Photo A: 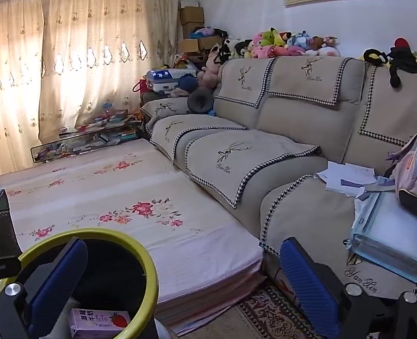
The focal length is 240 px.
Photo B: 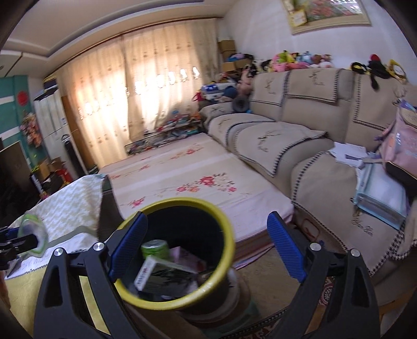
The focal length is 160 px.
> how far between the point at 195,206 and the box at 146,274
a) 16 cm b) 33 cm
a
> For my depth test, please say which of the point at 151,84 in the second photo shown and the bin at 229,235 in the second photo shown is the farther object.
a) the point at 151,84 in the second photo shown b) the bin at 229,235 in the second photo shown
a
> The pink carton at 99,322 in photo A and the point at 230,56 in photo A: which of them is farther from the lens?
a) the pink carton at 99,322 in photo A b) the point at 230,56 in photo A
b
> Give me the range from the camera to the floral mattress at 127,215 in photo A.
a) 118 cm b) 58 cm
a
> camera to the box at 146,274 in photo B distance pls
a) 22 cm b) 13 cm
a
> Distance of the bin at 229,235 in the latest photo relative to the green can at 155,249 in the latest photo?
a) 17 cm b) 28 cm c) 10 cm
a
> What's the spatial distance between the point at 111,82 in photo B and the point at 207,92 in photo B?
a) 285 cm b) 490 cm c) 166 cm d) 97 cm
c
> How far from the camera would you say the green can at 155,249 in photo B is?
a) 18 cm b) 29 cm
b
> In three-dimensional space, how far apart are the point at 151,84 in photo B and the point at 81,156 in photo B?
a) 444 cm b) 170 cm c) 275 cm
b
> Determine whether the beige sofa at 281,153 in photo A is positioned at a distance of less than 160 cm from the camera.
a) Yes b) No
a
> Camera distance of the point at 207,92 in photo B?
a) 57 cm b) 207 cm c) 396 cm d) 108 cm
b
